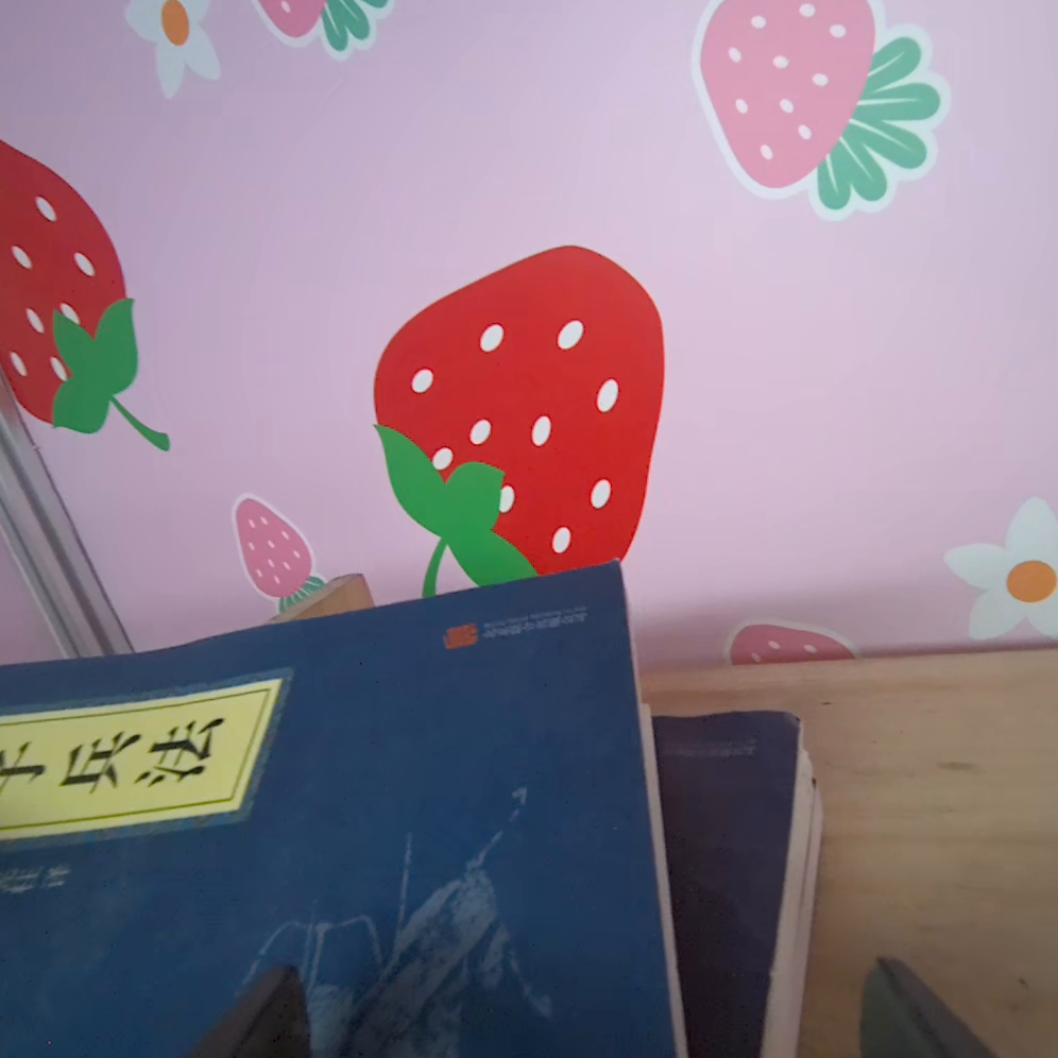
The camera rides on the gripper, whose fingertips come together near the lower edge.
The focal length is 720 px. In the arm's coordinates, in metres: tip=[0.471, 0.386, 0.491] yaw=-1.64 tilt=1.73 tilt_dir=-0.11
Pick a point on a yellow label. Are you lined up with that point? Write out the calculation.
Yellow label: at (153, 761)
Spot straight below the gripper: (576, 1010)
Offset right in the image ≈ -0.079 m
Offset up in the image ≈ 0.051 m
Image right, in the arm's axes = (cos(yaw), sin(yaw)) = (cos(-1.64), sin(-1.64)) = (-0.069, -0.998)
Image up, in the arm's axes = (-sin(yaw), cos(yaw)) = (0.998, -0.069)
Move = offset right × image right + offset up × image up = -0.079 × (-0.069, -0.998) + 0.051 × (0.998, -0.069) = (0.056, 0.075) m
Goal = tip + move = (0.471, 0.386) + (0.056, 0.075) = (0.527, 0.461) m
Distance to move = √(0.056² + 0.075²) = 0.094 m
Lined up (within 0.02 m)? 0.094 ≥ 0.02, so no
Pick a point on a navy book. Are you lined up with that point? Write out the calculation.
Navy book: at (47, 849)
Spot straight below the gripper: (576, 1010)
Offset right in the image ≈ -0.092 m
Offset up in the image ≈ 0.036 m
Image right, in the arm's axes = (cos(yaw), sin(yaw)) = (cos(-1.64), sin(-1.64)) = (-0.069, -0.998)
Image up, in the arm's axes = (-sin(yaw), cos(yaw)) = (0.998, -0.069)
Move = offset right × image right + offset up × image up = -0.092 × (-0.069, -0.998) + 0.036 × (0.998, -0.069) = (0.042, 0.089) m
Goal = tip + move = (0.471, 0.386) + (0.042, 0.089) = (0.513, 0.475) m
Distance to move = √(0.042² + 0.089²) = 0.098 m
Lined up (within 0.02 m)? 0.098 ≥ 0.02, so no
